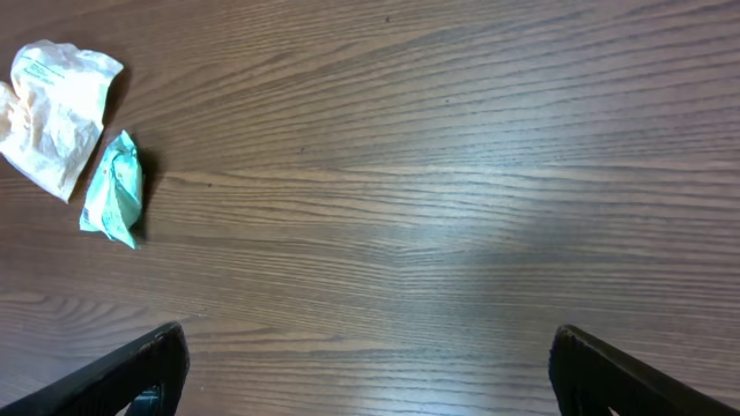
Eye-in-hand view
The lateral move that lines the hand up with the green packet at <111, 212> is 287 mm left.
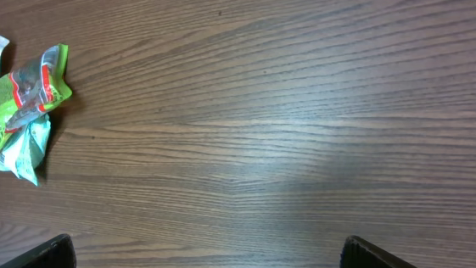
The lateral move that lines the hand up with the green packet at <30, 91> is 261 mm left.
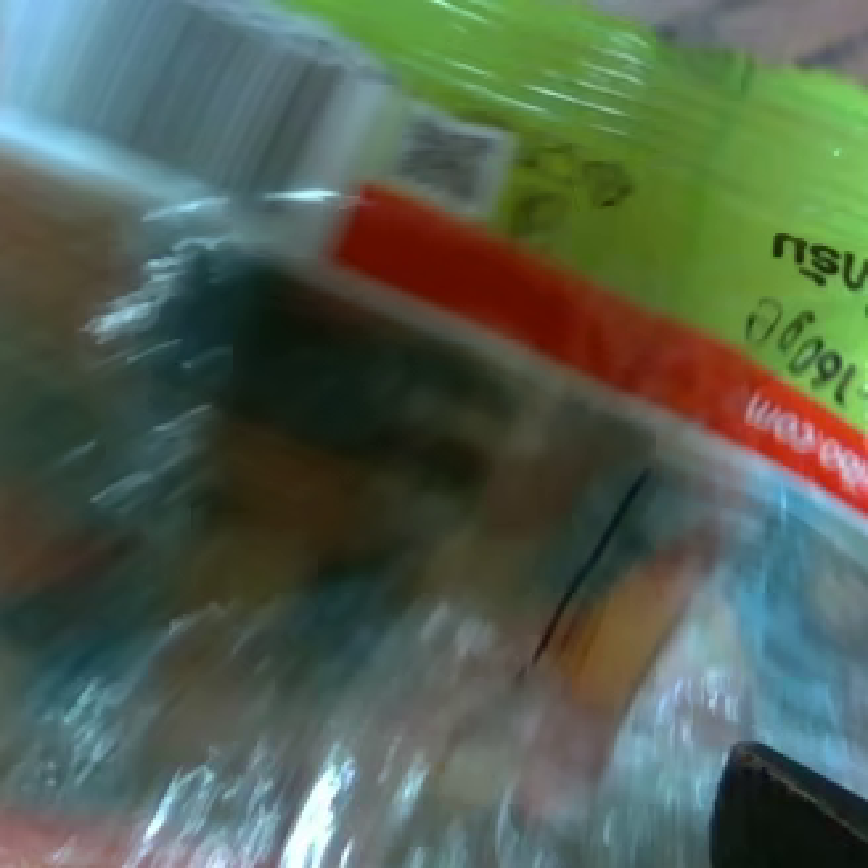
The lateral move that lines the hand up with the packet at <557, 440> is 30 mm right.
